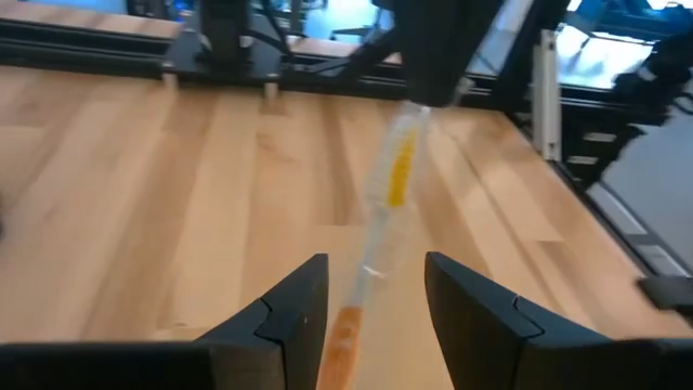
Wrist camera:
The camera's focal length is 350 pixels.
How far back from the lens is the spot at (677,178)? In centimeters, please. The camera is separated from the spot at (677,178) by 221.2 centimeters.
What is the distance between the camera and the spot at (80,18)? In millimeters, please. Relative to the camera, the spot at (80,18) sits at a depth of 464 millimeters.
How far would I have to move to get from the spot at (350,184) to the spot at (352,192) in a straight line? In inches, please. The actual distance between the spot at (350,184) and the spot at (352,192) is close to 0.4 inches.
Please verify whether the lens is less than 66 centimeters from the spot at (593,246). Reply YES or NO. YES
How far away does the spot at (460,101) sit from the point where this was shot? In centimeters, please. The depth of the spot at (460,101) is 46.2 centimeters.
